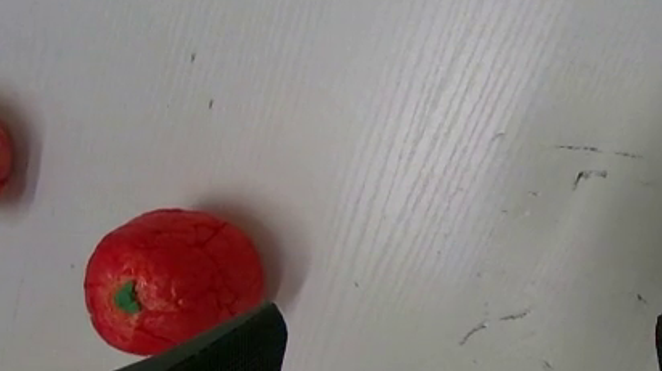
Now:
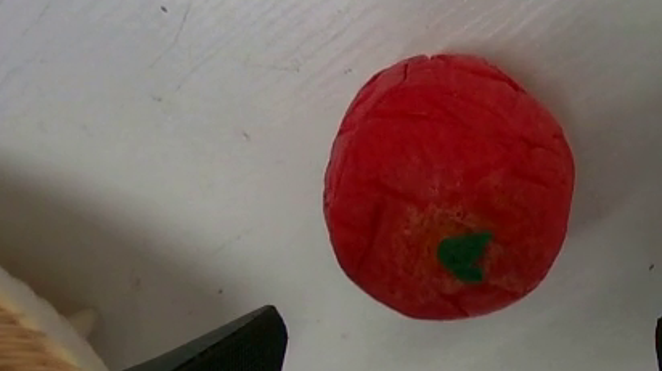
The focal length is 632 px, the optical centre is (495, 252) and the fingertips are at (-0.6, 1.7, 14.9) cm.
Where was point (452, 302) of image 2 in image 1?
[143, 331]
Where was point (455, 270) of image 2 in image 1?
[126, 309]
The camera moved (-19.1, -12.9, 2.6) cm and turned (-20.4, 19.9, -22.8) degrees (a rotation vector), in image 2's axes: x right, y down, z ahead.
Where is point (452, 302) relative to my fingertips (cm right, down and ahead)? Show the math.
Same point in image 1: (143, 331)
Lens distortion: small
Corrected for the turn = (143, 331) rotated by (20.4, -19.9, 22.8) degrees = (-225, -171)
Disparity in x = -225 − 452 = -677 px
Pixels from centre = -225 − 495 = -720 px
Depth = (focal length × move right − pixels from centre × move ahead) / disparity = (632 × (-19.1) − (-720) × 2.6) / (-677) = (-12071.2 − (-1872)) / (-677) = -10199.2 / (-677) = 15.1 cm
Right of the camera = (x − centre x) × depth / focal length = (452 − 495) × 15.1 / 632 = -1.0 cm
Down from the camera = (y − centre y) × depth / focal length = (302 − 252) × 15.1 / 632 = 1.2 cm
Offset = (right, down, depth) − fingertips = (-1.0, 1.2, 15.1) − (-0.6, 1.7, 14.9) = (-0.4, -0.5, 0.2) cm
If I closed now, would that point be between the fingertips? yes
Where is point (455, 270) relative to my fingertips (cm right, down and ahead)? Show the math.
Same point in image 1: (126, 309)
Lens distortion: small
Corrected for the turn = (126, 309) rotated by (20.4, -19.9, 22.8) degrees = (-254, -219)
Disparity in x = -254 − 455 = -709 px
Pixels from centre = -254 − 495 = -749 px
Depth = (focal length × move right − pixels from centre × move ahead) / disparity = (632 × (-19.1) − (-749) × 2.6) / (-709) = (-12071.2 − (-1947.4)) / (-709) = -10123.8 / (-709) = 14.3 cm
Right of the camera = (x − centre x) × depth / focal length = (455 − 495) × 14.3 / 632 = -0.9 cm
Down from the camera = (y − centre y) × depth / focal length = (270 − 252) × 14.3 / 632 = 0.4 cm
Offset = (right, down, depth) − fingertips = (-0.9, 0.4, 14.3) − (-0.6, 1.7, 14.9) = (-0.3, -1.3, -0.6) cm
If I closed now, would that point be between the fingertips? maybe
